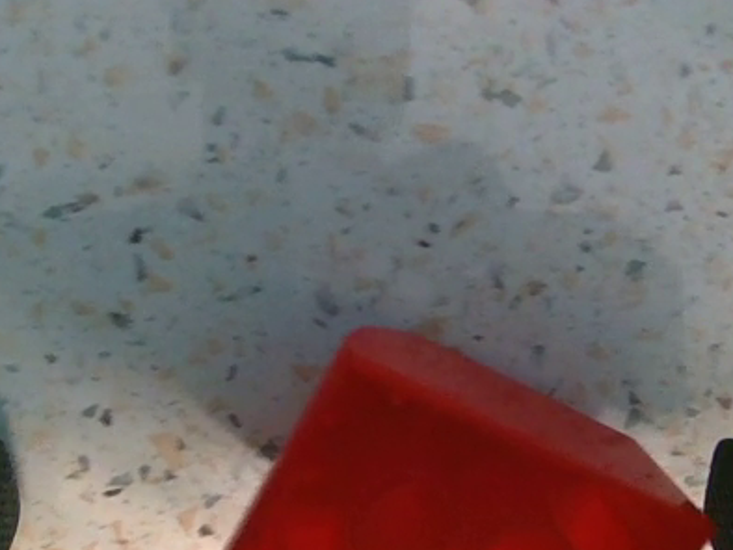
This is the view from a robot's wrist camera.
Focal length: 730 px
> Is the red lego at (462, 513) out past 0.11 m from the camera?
no
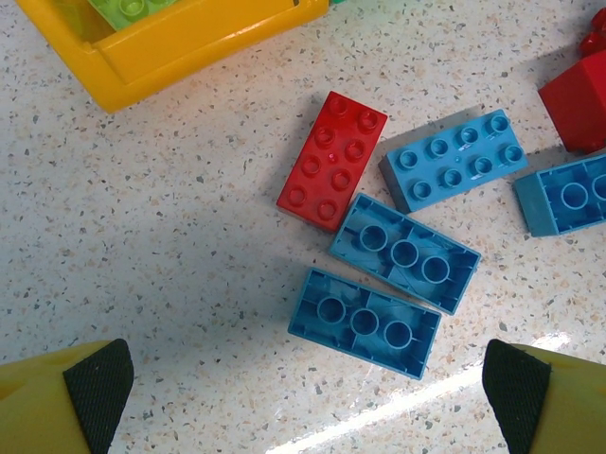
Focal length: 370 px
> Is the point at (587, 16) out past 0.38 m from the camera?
no
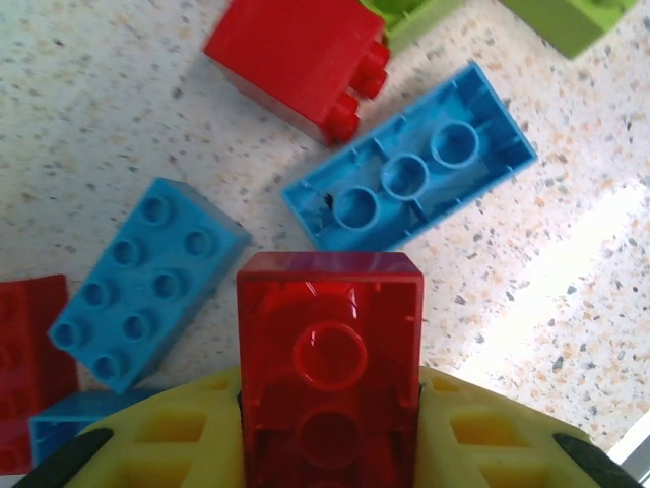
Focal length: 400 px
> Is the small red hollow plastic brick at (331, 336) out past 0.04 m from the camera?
yes
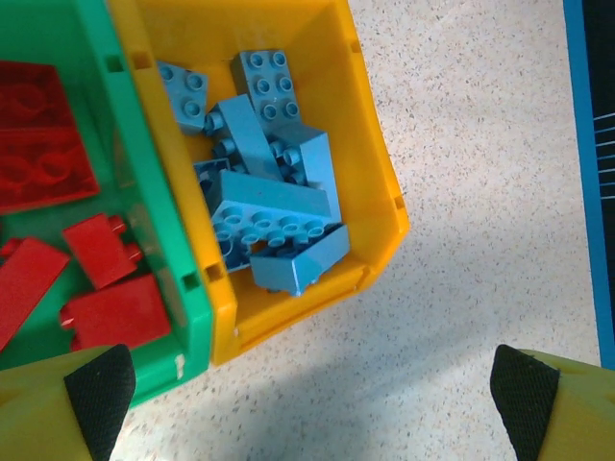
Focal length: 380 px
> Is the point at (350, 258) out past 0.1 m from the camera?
yes
